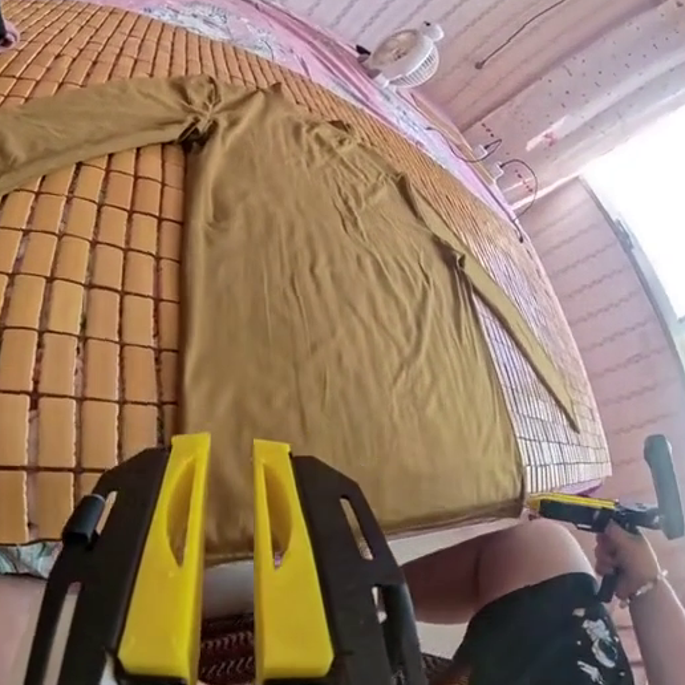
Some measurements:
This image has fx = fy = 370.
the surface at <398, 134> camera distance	0.828 m
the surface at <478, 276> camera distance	0.628 m
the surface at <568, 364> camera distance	0.923 m
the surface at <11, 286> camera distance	0.154 m
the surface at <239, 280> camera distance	0.266 m
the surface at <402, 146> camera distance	0.786 m
